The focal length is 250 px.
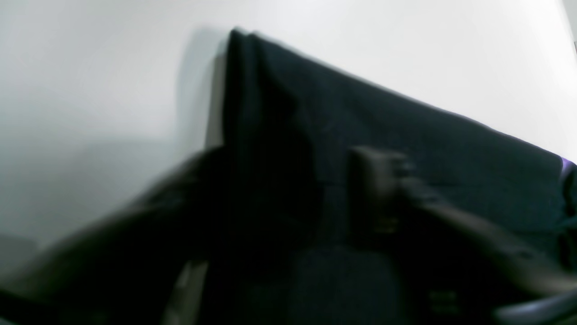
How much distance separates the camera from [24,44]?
0.295 ft

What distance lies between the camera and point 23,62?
0.293 ft

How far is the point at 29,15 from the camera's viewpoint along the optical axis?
0.091 m

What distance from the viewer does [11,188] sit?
8.6cm

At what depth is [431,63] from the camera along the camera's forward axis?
0.193 metres

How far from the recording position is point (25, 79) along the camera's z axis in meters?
0.089
